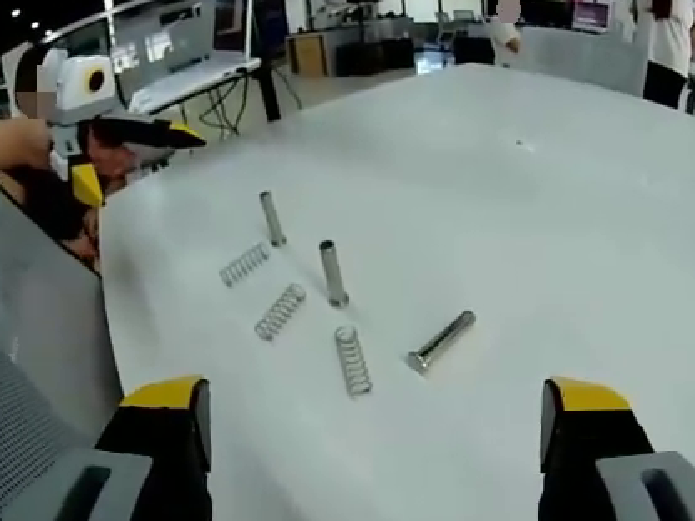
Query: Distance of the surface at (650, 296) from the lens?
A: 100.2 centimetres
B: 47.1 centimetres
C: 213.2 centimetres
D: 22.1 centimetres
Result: D
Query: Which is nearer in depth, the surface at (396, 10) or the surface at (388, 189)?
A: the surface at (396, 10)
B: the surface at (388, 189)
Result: B
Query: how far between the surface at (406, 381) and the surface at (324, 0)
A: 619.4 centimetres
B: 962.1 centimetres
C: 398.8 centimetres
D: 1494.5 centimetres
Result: A
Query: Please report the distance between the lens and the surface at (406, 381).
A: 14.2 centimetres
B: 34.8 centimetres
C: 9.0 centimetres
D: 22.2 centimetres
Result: D
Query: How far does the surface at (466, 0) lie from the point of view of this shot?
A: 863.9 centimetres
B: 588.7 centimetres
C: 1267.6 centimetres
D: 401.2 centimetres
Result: D
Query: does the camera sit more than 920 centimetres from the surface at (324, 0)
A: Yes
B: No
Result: B
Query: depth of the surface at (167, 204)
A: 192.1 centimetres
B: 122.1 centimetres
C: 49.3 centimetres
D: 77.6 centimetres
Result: C
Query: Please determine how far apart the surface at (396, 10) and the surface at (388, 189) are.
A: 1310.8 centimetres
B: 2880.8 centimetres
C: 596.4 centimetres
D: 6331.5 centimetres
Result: C
